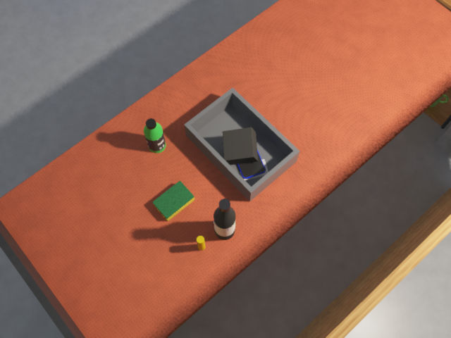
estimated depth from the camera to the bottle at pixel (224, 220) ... 1.32 m.
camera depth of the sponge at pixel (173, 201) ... 1.48 m.
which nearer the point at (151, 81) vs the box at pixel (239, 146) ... The box at pixel (239, 146).
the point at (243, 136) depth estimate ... 1.50 m.
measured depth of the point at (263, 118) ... 1.54 m.
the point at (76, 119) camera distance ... 2.63 m.
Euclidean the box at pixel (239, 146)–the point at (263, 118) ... 0.12 m.
